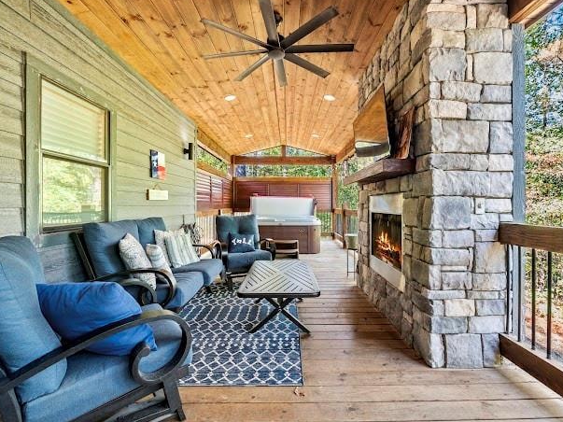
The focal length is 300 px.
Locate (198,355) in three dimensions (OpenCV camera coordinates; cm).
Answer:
(-62, 107, 221)

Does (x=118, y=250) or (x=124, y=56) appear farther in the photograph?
(x=124, y=56)

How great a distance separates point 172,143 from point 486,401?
455 cm

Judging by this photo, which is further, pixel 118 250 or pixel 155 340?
pixel 118 250

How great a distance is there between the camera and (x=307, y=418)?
5.17 ft

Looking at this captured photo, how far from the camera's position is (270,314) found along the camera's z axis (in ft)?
8.82

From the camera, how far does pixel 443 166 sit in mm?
2068

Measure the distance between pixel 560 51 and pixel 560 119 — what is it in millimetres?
444

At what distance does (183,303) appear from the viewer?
242 centimetres

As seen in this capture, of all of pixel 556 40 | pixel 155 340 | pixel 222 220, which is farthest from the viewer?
pixel 222 220

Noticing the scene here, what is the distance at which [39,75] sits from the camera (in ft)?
6.59

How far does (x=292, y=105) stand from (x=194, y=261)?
3.54 m

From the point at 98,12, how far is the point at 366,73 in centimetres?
286

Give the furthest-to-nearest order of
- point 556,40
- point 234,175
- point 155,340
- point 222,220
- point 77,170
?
point 234,175, point 222,220, point 77,170, point 556,40, point 155,340

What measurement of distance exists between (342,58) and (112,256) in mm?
3212

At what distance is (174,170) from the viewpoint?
4.64 metres

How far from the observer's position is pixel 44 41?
204 centimetres

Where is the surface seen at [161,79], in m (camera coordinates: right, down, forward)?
(-1.55, -1.69, 3.79)

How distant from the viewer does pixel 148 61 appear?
10.9 ft

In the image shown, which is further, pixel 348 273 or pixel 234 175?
pixel 234 175

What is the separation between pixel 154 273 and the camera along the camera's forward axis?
2.38 meters

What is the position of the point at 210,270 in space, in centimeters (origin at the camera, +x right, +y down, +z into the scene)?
(-75, 63, 314)

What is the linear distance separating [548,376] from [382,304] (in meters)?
1.37
